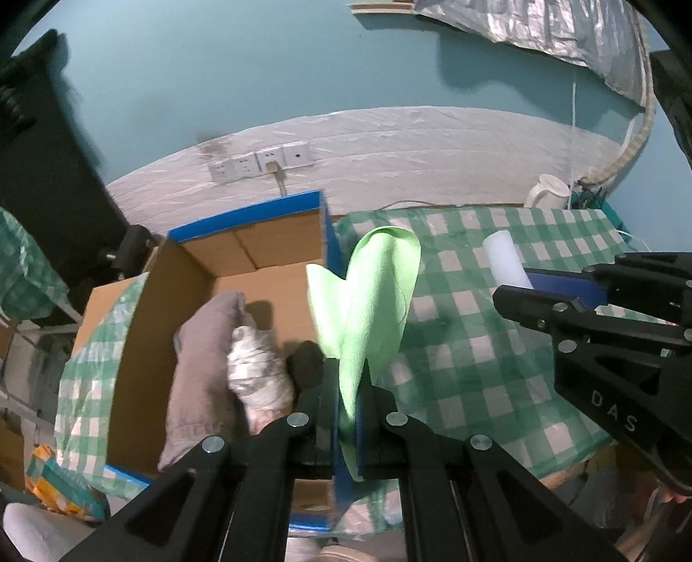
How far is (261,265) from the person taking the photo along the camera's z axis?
382 millimetres

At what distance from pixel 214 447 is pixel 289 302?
289 millimetres

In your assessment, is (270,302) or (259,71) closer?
(270,302)

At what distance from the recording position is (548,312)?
0.094 meters

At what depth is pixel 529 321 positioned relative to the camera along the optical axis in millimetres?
107

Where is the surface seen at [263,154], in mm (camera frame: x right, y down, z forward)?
(-252, -393, 758)

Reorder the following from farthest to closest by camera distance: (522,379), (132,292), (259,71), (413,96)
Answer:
(413,96) > (259,71) > (132,292) > (522,379)

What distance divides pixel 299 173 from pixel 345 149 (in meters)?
0.167

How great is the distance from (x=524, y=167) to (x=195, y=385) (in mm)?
1093

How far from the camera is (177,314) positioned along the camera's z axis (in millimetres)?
313

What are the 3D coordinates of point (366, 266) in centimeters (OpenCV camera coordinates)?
(1.0, -0.7, 13.9)

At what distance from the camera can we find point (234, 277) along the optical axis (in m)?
0.388

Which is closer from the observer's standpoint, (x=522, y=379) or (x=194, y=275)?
(x=522, y=379)

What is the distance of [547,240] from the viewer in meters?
0.381

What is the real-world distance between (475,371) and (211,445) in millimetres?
290

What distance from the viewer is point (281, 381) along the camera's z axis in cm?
22.6

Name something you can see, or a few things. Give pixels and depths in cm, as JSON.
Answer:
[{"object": "green cloth", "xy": [371, 301], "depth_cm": 12.2}, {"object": "grey towel", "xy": [202, 374], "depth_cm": 20.2}]

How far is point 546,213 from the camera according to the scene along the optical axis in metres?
0.398
